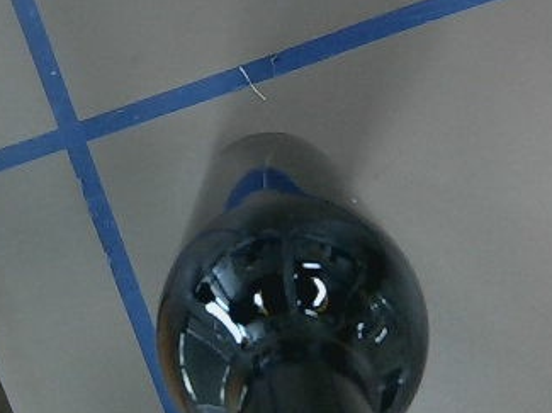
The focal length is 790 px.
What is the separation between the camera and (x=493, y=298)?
37.7cm

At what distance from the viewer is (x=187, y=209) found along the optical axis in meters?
0.370

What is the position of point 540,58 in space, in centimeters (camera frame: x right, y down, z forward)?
(11.9, -6.7, 35.5)

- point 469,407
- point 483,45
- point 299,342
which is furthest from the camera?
point 469,407

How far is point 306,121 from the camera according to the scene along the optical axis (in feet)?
1.184

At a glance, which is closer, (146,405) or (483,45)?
(483,45)

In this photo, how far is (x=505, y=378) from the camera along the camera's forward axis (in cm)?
38.4

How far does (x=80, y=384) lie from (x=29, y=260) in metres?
0.066

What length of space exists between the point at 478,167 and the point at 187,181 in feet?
0.442

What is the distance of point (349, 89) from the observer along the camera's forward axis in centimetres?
35.8

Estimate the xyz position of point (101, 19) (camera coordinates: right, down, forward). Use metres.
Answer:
(-0.079, -0.085, 0.352)

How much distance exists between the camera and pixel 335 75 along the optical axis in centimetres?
35.7

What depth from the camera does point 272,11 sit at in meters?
0.351

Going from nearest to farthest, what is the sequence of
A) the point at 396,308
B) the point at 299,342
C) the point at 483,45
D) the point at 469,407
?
the point at 299,342
the point at 396,308
the point at 483,45
the point at 469,407

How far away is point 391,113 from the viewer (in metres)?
0.360

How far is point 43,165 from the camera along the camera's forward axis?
14.39 inches

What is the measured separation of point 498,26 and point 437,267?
11.4cm

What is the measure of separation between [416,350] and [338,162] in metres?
0.172

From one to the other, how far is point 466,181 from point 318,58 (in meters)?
0.089

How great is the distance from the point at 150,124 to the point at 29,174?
0.062 m

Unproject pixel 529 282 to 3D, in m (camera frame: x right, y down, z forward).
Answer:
(0.120, 0.036, 0.375)

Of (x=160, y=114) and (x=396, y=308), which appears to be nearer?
(x=396, y=308)

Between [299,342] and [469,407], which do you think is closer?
[299,342]
